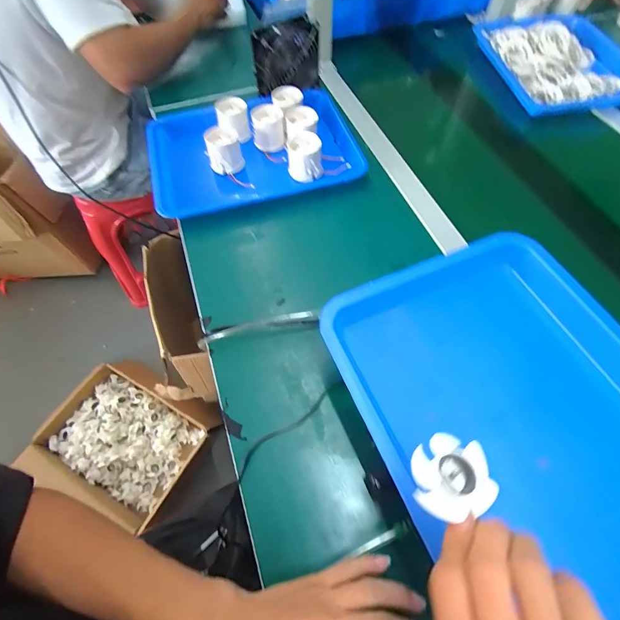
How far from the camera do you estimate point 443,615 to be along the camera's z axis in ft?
0.526

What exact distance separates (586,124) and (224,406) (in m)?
0.867

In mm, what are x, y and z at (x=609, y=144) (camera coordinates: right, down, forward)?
(782, -431, 914)

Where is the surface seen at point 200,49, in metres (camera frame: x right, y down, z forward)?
(-0.244, -0.582, 0.778)

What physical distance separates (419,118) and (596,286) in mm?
816

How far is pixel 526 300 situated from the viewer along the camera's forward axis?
0.390m

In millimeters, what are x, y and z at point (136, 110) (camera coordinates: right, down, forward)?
(-406, -468, 816)

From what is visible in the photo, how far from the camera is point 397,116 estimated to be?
4.098 ft

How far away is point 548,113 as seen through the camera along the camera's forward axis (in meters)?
0.670

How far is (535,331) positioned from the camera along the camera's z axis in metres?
0.389

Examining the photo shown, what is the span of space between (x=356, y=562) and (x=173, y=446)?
88.2 centimetres

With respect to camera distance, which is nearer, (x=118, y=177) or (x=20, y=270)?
(x=118, y=177)

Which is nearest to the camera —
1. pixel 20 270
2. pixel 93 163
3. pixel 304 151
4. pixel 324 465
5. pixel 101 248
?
pixel 324 465

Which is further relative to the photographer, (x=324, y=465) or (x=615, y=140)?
(x=615, y=140)

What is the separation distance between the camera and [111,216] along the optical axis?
3.271ft

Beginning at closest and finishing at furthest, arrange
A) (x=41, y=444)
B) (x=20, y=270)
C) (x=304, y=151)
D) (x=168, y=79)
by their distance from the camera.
(x=304, y=151) < (x=168, y=79) < (x=41, y=444) < (x=20, y=270)

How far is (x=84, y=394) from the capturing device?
106.7 centimetres

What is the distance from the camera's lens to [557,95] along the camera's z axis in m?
0.658

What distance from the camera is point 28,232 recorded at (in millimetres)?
1149

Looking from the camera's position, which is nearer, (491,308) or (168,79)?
(491,308)

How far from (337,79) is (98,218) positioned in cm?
76.7

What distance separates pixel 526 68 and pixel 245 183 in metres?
0.605

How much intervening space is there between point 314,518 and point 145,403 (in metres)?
0.870
